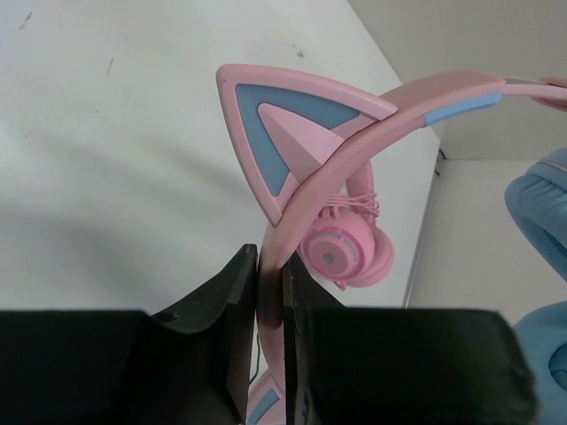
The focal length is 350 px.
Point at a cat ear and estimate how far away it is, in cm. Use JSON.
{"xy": [288, 119], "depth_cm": 10.3}
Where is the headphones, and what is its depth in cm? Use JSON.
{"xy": [306, 132], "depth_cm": 10.5}
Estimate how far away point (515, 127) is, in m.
0.72
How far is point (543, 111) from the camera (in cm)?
64.7
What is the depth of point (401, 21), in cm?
55.7
